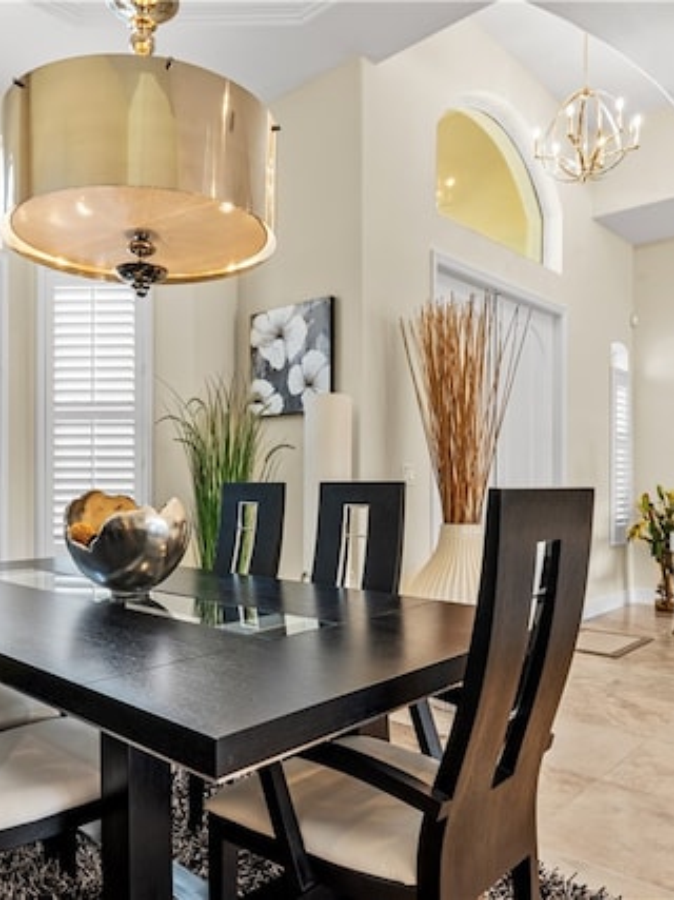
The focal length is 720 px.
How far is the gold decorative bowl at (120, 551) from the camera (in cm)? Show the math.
Opposite edges: (63, 536), (191, 536)
Physical size ~ 34.1 cm
Size in pixels = 191 - 63 = 128 px
Distance = focal length * physical size / size in pixels = 720 * 34.1 / 128 = 191.8 cm
